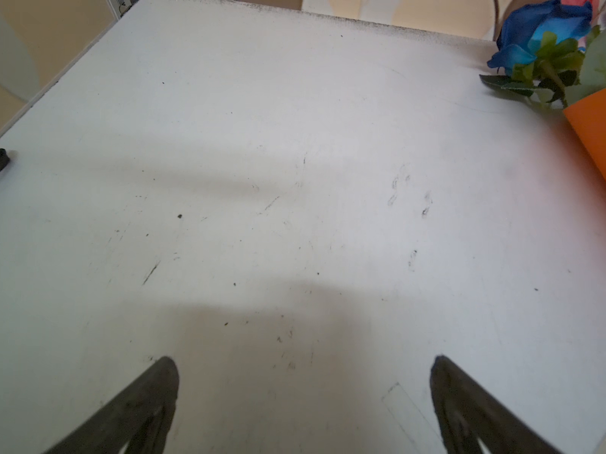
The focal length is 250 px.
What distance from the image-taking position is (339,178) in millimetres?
201

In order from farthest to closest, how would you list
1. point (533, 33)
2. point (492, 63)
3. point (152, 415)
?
point (492, 63) → point (533, 33) → point (152, 415)

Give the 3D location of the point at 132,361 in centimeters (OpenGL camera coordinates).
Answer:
(-8.9, -6.6, -13.2)

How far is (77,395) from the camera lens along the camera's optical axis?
0.406 feet

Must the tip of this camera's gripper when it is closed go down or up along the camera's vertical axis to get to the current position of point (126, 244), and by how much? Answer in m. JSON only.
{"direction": "up", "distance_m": 0.040}

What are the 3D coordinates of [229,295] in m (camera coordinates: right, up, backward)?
(-0.044, -0.038, -0.151)

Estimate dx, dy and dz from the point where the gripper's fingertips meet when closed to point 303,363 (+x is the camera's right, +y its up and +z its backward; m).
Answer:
(0.000, -0.018, -0.042)

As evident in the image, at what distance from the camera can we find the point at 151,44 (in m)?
0.288

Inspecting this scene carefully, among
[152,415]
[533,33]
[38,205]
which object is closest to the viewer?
[152,415]

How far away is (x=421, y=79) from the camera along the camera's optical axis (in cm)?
28.2

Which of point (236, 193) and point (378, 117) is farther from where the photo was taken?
point (378, 117)

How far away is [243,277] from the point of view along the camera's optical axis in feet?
0.515

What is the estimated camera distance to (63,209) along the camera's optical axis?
172mm

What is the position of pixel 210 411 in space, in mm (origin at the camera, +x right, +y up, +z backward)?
(-45, -84, -124)

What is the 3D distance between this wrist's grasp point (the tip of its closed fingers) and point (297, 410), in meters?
0.047

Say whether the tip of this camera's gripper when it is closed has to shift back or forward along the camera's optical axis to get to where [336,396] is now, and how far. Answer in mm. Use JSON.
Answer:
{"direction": "forward", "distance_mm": 36}

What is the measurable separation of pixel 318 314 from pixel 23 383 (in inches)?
5.92

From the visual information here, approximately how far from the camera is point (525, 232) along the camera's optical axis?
0.186 m

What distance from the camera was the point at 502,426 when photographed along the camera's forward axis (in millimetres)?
62

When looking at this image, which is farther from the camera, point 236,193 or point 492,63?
point 492,63

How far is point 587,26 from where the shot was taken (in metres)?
0.221

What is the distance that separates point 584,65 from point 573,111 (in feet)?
0.108

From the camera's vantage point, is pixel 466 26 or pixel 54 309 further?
pixel 466 26

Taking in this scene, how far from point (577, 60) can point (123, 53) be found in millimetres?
442

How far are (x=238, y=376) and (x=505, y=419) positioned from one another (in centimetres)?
11.2

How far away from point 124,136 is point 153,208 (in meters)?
0.080

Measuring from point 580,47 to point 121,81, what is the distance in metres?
0.434
